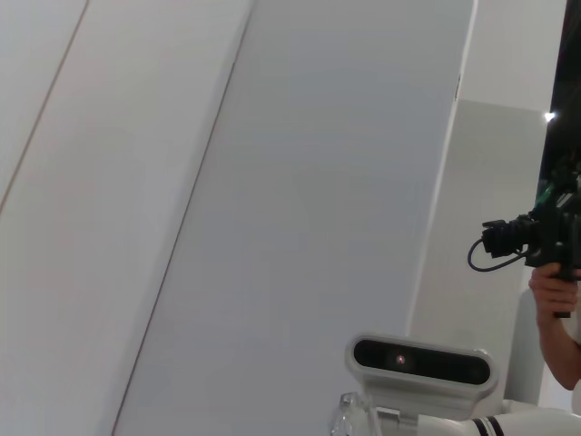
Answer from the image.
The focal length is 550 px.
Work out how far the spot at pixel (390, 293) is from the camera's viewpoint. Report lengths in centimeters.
81.4 centimeters

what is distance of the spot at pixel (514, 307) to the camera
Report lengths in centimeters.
182.8 centimeters

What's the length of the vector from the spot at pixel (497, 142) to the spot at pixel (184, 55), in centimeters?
151.9 centimeters

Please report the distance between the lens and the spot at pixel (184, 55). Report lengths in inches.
31.6 inches

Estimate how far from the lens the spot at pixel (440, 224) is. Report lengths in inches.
76.4 inches

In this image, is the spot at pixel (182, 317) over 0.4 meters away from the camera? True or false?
true

